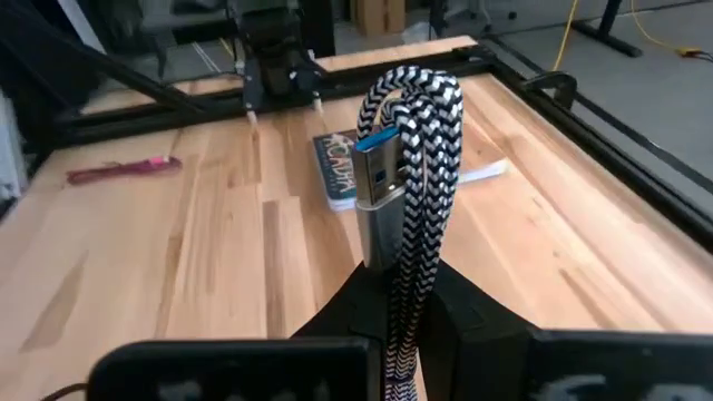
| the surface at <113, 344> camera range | 31 cm |
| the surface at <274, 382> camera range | 4 cm |
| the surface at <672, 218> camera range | 36 cm |
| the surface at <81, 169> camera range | 49 cm |
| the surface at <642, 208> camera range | 38 cm |
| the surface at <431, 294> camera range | 8 cm |
